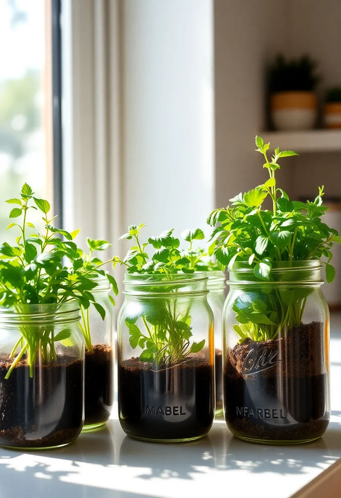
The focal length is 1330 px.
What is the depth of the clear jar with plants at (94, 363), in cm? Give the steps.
Endpoints: (95, 277), (99, 428)
Actual size ≈ 14.7 cm
Apparent size = √((99 - 95)² + (428 - 277)²) = 151 px
Depth = focal length · actual size / apparent size = 1330 · 14.7 / 151 = 129.5 cm
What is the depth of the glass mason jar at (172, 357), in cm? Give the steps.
Endpoints: (164, 276), (163, 442)
Actual size ≈ 15.2 cm
Apparent size = √((164 - 163)² + (442 - 276)²) = 166 px
Depth = focal length · actual size / apparent size = 1330 · 15.2 / 166 = 121.8 cm
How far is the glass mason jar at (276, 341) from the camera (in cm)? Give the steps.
Endpoints: (276, 262), (276, 444)
Actual size ≈ 16.4 cm
Apparent size = 444 - 262 = 182 px
Depth = focal length · actual size / apparent size = 1330 · 16.4 / 182 = 119.8 cm
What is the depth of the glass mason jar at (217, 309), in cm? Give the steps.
Endpoints: (216, 270), (220, 416)
Actual size ≈ 14.9 cm
Apparent size = √((220 - 216)² + (416 - 270)²) = 146 px
Depth = focal length · actual size / apparent size = 1330 · 14.9 / 146 = 135.7 cm
